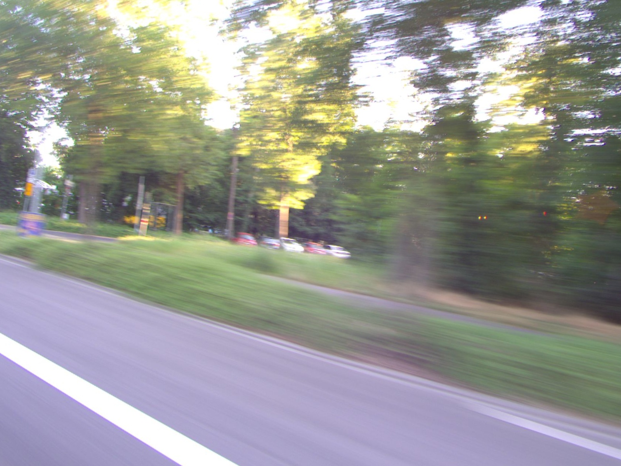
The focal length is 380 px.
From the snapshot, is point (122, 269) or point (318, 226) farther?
point (318, 226)

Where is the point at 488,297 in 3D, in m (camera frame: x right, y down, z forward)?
(6.08, 2.11, 12.97)

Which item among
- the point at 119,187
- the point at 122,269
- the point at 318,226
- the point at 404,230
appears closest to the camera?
the point at 404,230

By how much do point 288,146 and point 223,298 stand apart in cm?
293

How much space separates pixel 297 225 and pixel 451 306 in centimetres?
3172

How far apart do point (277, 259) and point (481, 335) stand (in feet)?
36.1

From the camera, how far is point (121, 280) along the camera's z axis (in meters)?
8.24

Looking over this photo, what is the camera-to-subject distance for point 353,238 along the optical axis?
2107 cm

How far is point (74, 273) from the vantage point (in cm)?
886

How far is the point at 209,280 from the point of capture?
7.55m

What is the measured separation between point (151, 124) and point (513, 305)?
42.7ft

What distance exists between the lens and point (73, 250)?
9918 mm

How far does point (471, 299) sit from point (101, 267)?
1091cm

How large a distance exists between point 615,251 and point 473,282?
3.85 metres

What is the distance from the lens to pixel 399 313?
582 centimetres

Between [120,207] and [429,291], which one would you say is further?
[120,207]

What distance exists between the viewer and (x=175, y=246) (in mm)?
17476

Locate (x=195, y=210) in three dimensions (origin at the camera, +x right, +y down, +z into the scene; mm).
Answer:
(-12446, -2363, 41557)

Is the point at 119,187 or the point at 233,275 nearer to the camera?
the point at 233,275

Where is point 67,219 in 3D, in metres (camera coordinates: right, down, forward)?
(-19.40, -1.02, 30.84)

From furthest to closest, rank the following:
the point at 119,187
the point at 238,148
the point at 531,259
the point at 119,187 → the point at 238,148 → the point at 531,259

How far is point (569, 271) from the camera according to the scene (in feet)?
53.6

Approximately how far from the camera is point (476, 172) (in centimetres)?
1208
